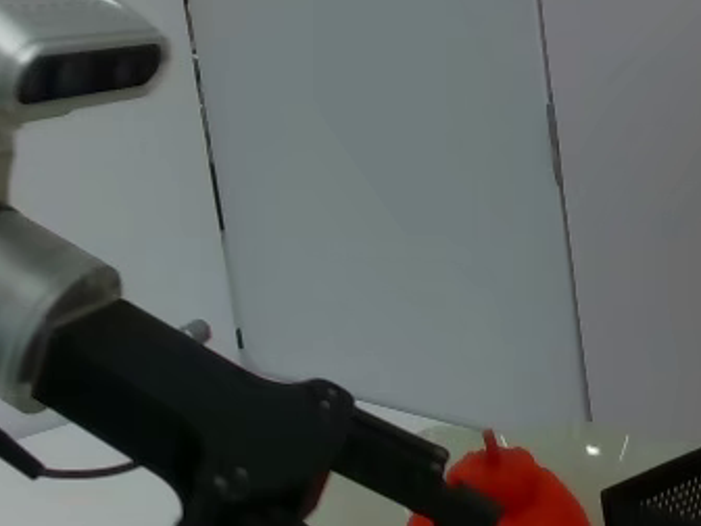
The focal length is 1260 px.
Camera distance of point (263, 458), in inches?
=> about 16.2 inches
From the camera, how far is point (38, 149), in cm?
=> about 95.4 centimetres
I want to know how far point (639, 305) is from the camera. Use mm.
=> about 693 millimetres
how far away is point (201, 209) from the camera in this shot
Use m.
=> about 1.034 metres
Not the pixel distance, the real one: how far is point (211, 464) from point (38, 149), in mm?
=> about 598 millimetres
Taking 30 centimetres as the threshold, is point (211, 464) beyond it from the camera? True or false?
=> true
